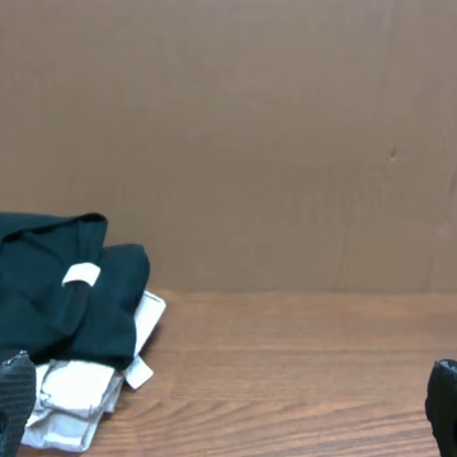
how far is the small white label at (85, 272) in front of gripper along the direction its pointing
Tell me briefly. About 29.2 centimetres, forward only.
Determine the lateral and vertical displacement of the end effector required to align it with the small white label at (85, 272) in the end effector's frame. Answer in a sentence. The gripper should go 15.5 centimetres left and 15.4 centimetres down.
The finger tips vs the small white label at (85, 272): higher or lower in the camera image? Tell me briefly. The finger tips are lower in the camera image.
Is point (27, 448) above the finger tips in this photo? No.
